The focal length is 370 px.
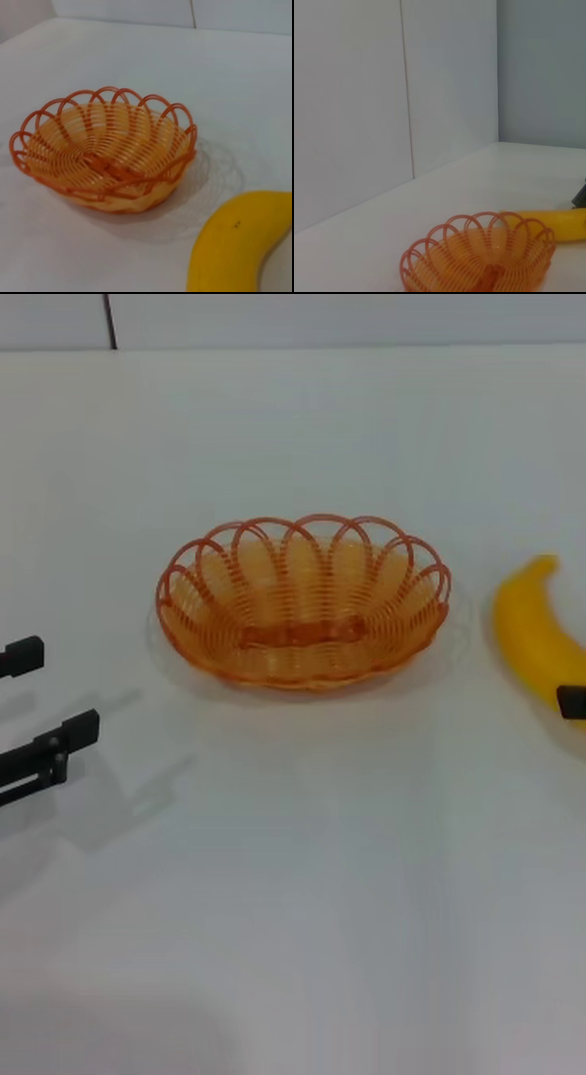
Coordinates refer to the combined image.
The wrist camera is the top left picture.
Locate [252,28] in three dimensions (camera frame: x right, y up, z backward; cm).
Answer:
(13.8, 15.3, -48.7)

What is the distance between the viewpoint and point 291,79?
38.6 cm

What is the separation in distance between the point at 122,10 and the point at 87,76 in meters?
0.191

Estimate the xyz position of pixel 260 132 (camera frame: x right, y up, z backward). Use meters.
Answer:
(0.103, 0.012, -0.334)

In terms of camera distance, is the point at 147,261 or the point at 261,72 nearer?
the point at 147,261

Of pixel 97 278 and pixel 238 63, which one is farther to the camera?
pixel 238 63

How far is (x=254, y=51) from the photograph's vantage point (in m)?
0.452

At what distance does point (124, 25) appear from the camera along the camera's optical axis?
0.655 meters

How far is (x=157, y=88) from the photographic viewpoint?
446 mm

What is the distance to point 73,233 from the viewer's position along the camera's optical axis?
29.8 centimetres

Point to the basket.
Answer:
[102,152]

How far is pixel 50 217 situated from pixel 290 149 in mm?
210

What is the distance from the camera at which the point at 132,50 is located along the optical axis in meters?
0.559

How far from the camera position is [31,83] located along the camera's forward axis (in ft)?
1.843

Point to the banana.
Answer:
[240, 249]

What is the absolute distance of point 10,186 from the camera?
369mm

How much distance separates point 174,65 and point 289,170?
24.1 centimetres

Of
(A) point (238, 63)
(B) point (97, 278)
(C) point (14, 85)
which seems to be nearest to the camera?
(B) point (97, 278)

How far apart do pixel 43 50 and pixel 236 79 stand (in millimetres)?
395
